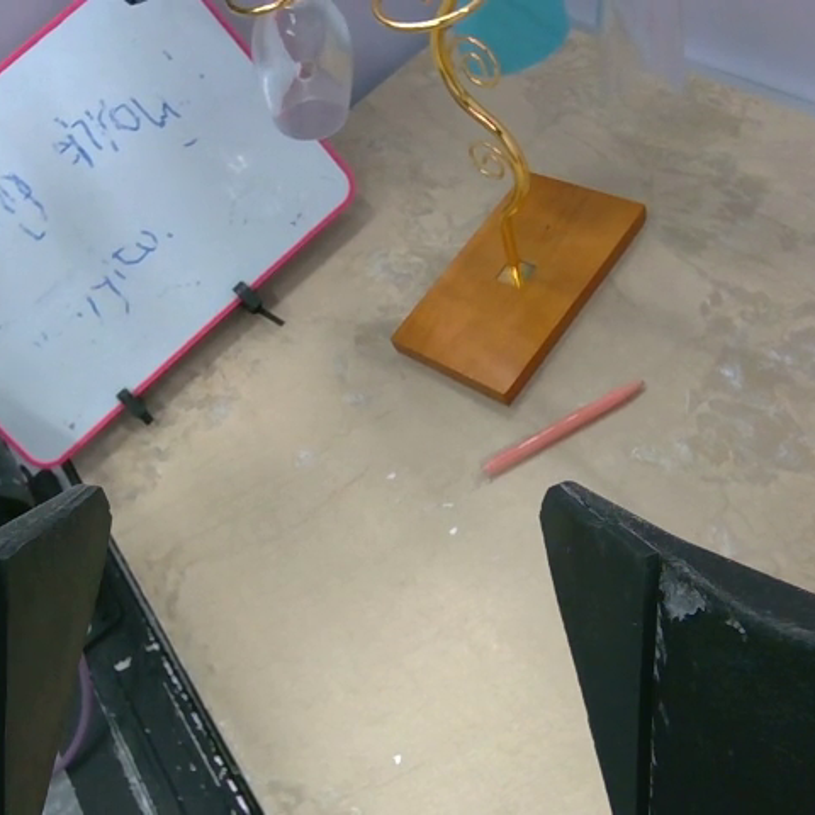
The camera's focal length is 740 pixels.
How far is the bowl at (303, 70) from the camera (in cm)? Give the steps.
Physical size: about 6.4 cm
Opposite edges: (258, 74), (351, 67)
Apparent size = sqrt((351 - 258)^2 + (74 - 67)^2) = 93 px
Depth = focal length * physical size / apparent size = 740 * 6.4 / 93 = 50.9 cm
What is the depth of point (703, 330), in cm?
56.5
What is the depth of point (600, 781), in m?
0.446
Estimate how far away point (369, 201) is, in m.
0.769
